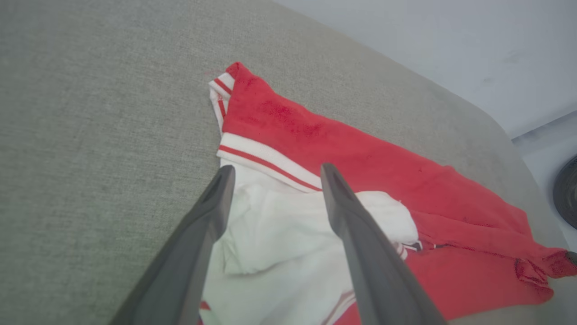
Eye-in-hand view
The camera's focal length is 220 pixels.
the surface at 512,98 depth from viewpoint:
0.753 metres
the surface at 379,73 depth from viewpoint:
0.335 metres
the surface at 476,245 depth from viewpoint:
0.229 metres
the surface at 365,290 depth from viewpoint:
0.059 metres
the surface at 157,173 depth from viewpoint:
0.140 metres
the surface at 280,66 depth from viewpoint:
0.240 metres
